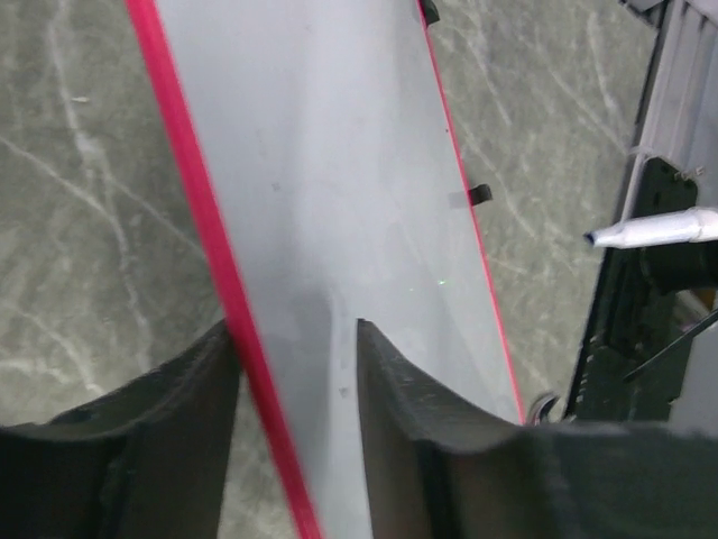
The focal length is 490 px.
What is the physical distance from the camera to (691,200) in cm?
52.2

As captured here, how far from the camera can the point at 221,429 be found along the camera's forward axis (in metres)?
0.11

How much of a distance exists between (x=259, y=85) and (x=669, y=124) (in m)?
0.52

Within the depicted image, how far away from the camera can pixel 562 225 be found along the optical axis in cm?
45.7

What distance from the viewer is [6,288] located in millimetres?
272

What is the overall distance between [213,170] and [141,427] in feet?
0.29

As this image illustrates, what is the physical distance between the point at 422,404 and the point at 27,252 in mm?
289

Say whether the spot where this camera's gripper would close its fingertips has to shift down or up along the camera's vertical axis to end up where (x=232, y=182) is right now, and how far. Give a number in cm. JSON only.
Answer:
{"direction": "up", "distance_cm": 4.5}

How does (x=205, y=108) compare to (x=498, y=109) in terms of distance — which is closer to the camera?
(x=205, y=108)

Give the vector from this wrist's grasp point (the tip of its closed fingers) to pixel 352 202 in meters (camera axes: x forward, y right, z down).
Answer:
(0.047, 0.016, -0.045)

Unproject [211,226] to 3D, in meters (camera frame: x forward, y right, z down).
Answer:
(0.139, -0.043, -0.013)

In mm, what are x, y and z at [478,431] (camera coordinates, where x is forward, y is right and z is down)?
(71, 17, 23)

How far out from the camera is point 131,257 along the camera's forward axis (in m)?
0.30

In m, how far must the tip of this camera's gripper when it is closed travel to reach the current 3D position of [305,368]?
0.02

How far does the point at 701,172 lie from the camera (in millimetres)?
541

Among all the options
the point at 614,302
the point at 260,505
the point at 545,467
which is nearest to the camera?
the point at 545,467

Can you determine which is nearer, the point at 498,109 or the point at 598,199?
the point at 498,109

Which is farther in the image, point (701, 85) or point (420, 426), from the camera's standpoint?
point (701, 85)

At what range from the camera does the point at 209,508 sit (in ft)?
0.33

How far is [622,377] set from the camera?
1.538ft

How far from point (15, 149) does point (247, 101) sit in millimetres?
216

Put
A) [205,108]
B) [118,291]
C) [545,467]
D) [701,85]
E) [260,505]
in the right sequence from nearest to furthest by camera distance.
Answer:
[545,467]
[205,108]
[118,291]
[260,505]
[701,85]

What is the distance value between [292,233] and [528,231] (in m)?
0.33

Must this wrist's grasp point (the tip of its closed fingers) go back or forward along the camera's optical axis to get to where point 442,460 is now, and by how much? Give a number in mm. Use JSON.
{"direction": "back", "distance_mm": 103}

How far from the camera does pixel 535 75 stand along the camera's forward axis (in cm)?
45.9

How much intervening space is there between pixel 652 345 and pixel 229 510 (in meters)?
0.41

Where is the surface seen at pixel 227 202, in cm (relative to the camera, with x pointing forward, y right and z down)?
(14.1, -3.9, -2.0)
